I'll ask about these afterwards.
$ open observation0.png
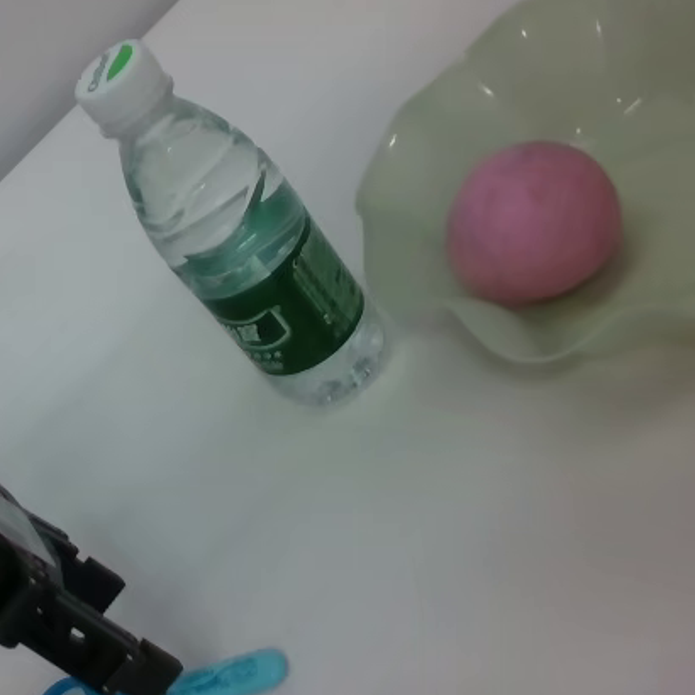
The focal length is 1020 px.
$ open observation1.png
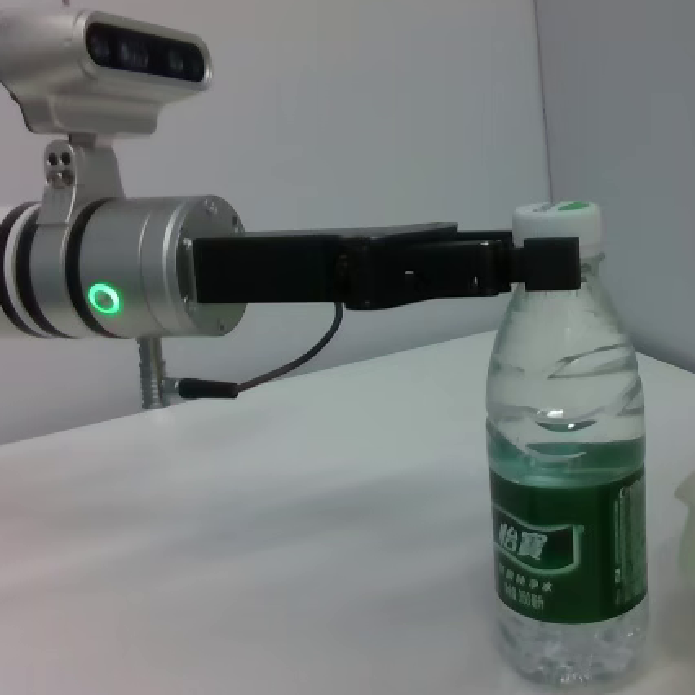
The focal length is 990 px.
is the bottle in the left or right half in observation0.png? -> Left.
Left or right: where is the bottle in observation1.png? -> Right.
